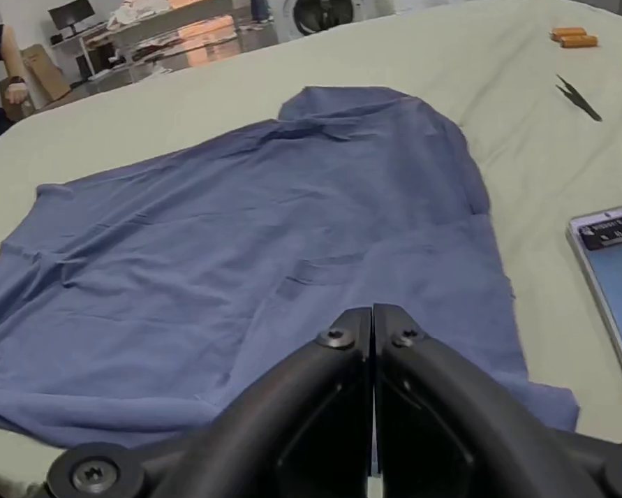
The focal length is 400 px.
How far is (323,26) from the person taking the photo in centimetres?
205.6

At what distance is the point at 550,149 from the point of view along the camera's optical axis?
0.355 metres

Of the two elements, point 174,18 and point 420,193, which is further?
point 174,18

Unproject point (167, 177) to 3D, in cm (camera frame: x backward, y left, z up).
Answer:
(-53.5, 20.4, 9.1)

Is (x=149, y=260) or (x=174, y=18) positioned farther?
(x=174, y=18)

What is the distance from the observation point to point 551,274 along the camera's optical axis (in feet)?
0.841

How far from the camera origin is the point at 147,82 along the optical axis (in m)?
1.129

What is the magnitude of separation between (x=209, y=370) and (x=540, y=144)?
382 millimetres

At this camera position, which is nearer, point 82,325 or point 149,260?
point 82,325

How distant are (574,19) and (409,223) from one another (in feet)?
2.522

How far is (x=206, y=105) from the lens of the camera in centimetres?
76.3

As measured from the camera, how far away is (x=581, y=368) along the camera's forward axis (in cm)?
20.2

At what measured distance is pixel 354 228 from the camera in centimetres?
35.4

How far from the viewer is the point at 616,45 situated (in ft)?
1.641

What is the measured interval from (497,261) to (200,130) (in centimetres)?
55.2

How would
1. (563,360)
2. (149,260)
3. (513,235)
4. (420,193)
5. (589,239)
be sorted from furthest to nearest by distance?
(149,260) > (420,193) > (513,235) > (589,239) > (563,360)

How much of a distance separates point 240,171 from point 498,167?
12.24 inches

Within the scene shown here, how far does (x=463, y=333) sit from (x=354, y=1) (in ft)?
7.028

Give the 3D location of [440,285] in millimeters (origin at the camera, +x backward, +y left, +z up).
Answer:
(-272, -89, -28)

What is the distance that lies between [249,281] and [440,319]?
0.555ft

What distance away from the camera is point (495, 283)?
0.253 meters

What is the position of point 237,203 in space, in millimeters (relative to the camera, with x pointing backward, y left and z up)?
(-447, 84, 49)

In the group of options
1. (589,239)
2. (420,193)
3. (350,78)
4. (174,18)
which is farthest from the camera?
(174,18)
